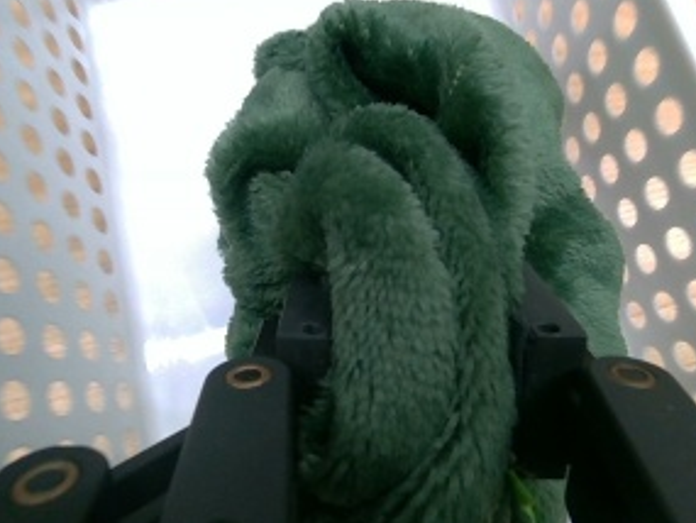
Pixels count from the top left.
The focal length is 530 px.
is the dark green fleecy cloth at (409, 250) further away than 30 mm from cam yes
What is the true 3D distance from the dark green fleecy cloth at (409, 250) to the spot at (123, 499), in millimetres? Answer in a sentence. I get 47 mm.
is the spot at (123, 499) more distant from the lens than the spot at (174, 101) no
